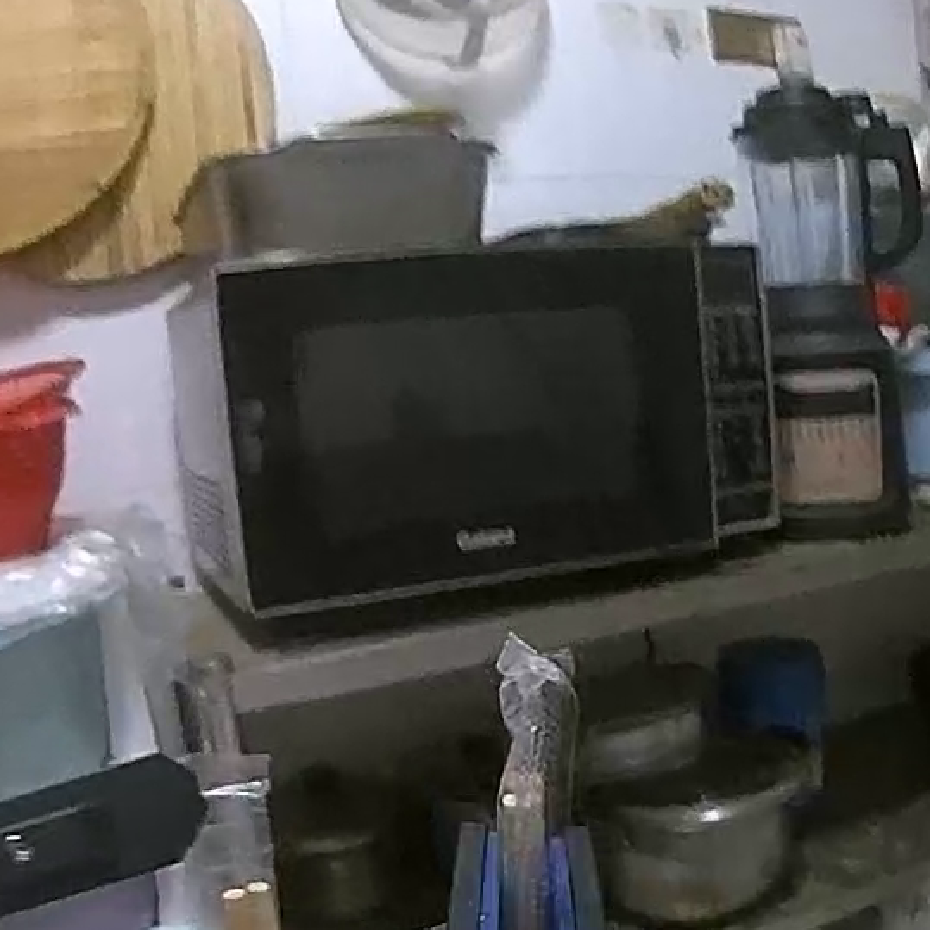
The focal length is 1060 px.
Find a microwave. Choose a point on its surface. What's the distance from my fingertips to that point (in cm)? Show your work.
Where the fingertips would meet: pixel (530, 891), depth ≈ 12.9 cm
Microwave: pixel (392, 428), depth ≈ 77.1 cm
Ahead = object depth − fingertip depth = 77.1 − 12.9 = 64.2 cm
Right of the fingertips ≈ -9.6 cm
Down from the fingertips ≈ -16.2 cm
Straight-line distance = √(ahead² + right² + down²) = √(64.2² + (-9.6)² + (-16.2)²) = 66.9 cm
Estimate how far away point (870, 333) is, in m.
0.958
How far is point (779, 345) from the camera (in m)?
0.953
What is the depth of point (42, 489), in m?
0.777
